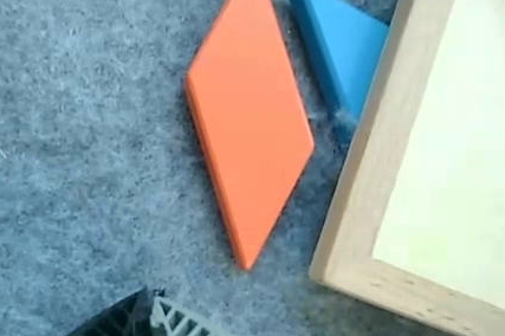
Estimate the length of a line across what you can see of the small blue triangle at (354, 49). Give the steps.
Actual size ≈ 1.9 cm
Endpoints: (312, 65), (385, 38)
Apparent size = √((385 − 312)² + (65 − 38)²) = 78 px
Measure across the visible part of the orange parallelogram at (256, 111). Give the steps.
Actual size ≈ 2.6 cm
Endpoints: (197, 129), (300, 98)
Apparent size = √((300 − 197)² + (129 − 98)²) = 108 px
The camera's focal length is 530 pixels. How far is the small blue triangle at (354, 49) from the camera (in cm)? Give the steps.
Depth = focal length × actual size ÷ apparent size = 530 × 1.9 ÷ 78 = 12.9 cm
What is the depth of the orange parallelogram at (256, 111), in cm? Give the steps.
Depth = focal length × actual size ÷ apparent size = 530 × 2.6 ÷ 108 = 12.8 cm
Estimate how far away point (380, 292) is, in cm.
12.1
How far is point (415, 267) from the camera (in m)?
0.131
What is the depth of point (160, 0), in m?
0.133
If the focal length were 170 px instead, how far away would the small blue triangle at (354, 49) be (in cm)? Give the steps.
Depth = focal length × actual size ÷ apparent size = 170 × 1.9 ÷ 78 = 4.1 cm
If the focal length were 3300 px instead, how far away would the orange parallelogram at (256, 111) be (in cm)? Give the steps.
Depth = focal length × actual size ÷ apparent size = 3300 × 2.6 ÷ 108 = 79.4 cm
